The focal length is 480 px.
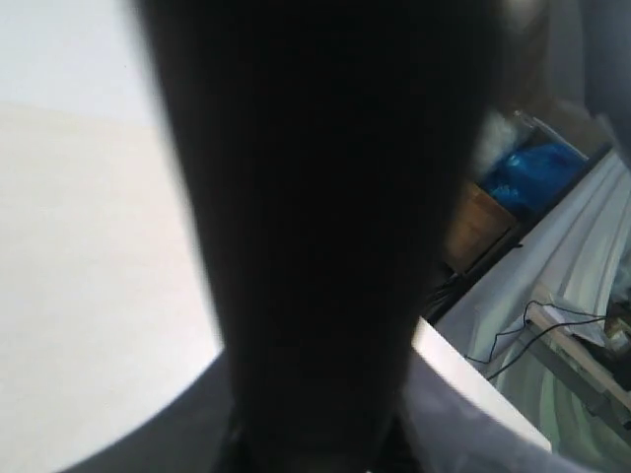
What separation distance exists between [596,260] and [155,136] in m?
1.965

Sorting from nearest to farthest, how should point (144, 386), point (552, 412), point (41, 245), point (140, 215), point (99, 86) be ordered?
point (144, 386) → point (41, 245) → point (140, 215) → point (99, 86) → point (552, 412)

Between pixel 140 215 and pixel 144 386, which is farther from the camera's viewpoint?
pixel 140 215

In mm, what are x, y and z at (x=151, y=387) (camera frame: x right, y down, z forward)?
(-111, 118, 333)

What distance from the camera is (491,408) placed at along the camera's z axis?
69.4 centimetres

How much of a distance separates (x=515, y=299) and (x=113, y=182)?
1.921 meters

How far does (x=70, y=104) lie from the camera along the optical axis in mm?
587

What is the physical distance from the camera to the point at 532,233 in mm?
2172

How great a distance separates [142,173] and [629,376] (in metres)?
1.842

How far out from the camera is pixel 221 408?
0.237 ft

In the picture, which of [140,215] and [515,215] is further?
[515,215]

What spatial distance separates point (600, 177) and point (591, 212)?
0.484ft

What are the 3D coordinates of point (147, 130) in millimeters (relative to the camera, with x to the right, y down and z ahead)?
(-229, -116, 672)

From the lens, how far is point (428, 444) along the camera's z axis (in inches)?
2.51

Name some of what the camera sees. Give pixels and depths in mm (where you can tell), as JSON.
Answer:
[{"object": "cardboard box", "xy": [473, 223]}, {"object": "blue bag", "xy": [536, 168], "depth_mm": 3119}]

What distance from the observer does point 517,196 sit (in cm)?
313.4

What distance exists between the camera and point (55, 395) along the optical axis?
0.285 metres

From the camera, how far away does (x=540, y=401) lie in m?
2.455
